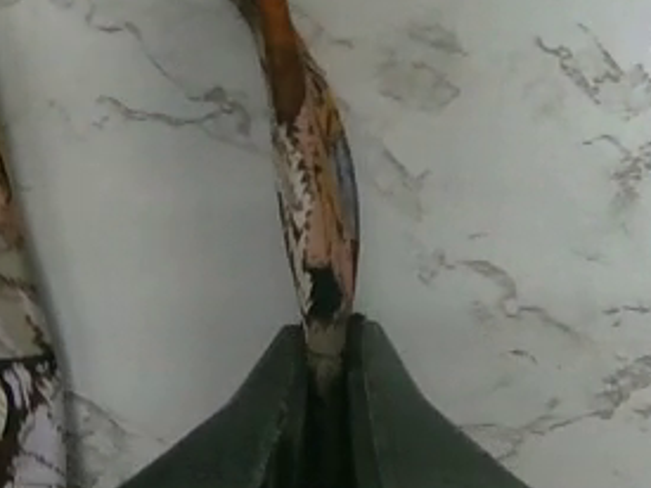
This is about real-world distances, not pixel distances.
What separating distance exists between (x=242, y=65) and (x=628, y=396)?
0.258 feet

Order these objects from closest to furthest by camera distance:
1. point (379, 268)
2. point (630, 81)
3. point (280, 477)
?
1. point (280, 477)
2. point (630, 81)
3. point (379, 268)

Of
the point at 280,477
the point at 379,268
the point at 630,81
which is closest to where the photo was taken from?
the point at 280,477

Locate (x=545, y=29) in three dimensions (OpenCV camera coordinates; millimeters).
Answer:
(30, -29, 126)

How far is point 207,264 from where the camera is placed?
0.154 m

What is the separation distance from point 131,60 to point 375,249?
0.156 ft

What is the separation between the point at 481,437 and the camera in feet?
0.509

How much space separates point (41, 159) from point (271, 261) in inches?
1.63

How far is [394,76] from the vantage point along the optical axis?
0.133 meters

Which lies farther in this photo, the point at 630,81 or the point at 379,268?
the point at 379,268

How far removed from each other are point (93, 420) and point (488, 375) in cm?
7.4

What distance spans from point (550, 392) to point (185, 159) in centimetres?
6.9

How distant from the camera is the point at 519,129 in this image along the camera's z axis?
132 millimetres

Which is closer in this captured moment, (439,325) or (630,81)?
(630,81)

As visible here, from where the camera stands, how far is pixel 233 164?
145mm

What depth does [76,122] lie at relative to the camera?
148mm

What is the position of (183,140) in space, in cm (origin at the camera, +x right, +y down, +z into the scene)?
(-2.2, -1.6, 14.5)

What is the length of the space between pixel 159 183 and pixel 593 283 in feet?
0.227

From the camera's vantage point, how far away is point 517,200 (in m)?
0.137

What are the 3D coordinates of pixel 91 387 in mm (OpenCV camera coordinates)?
(-43, 26, 170)

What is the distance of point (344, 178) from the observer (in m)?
0.139

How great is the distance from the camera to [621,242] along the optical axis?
0.445ft
